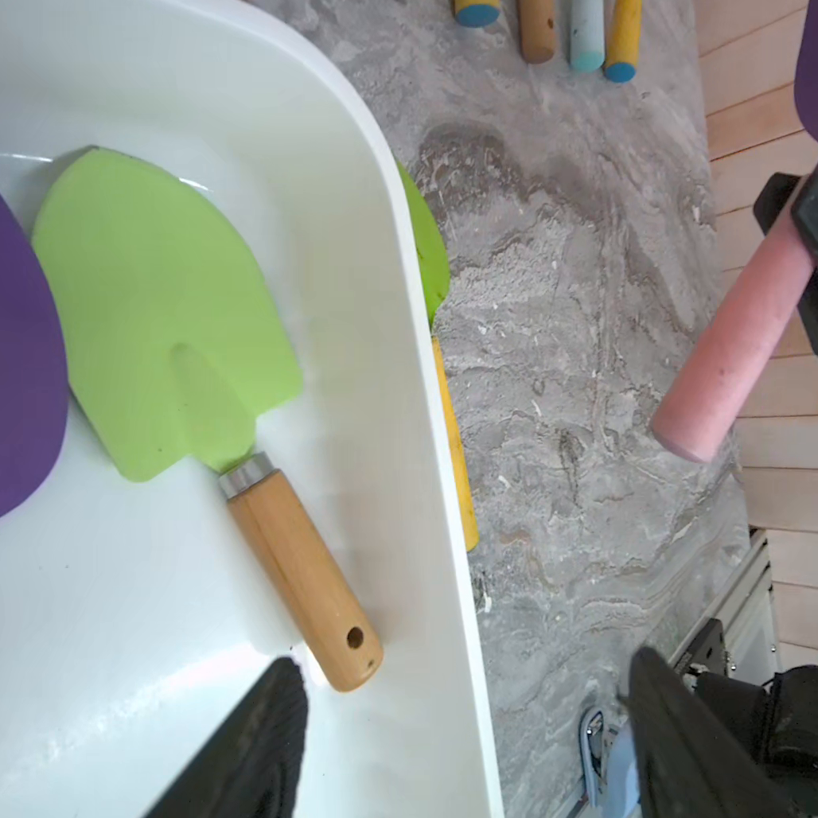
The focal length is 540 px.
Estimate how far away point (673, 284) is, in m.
0.530
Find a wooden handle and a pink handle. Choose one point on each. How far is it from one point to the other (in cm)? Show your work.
Wooden handle: at (287, 545), depth ~ 18.8 cm
Pink handle: at (765, 283), depth ~ 17.2 cm
Gap in the image plane ~ 18.0 cm
Depth gap = 18.8 - 17.2 = 1.6 cm
Total distance = sqrt(gap in the image plane**2 + depth gap**2) = sqrt(18.0**2 + 1.6**2) = 18.1 cm
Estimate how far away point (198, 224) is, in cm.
18.4
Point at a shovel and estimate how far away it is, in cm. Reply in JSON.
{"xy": [181, 359], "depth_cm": 18.0}
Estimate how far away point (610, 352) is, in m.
0.425
